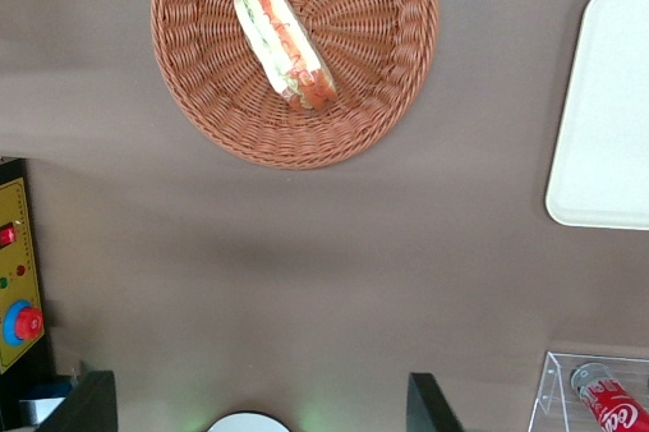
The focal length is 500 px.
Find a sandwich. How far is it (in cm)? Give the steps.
Position in the image: (297, 73)
Edges: (258, 59), (304, 31)
Size in pixels = sqrt((304 - 258)**2 + (59 - 31)**2) = 54 px
Actual size ~ 5.2 cm
Depth = focal length * actual size / size in pixels = 500 * 5.2 / 54 = 48.1 cm
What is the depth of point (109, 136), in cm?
61.0
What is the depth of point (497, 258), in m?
0.620
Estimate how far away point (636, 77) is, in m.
0.536
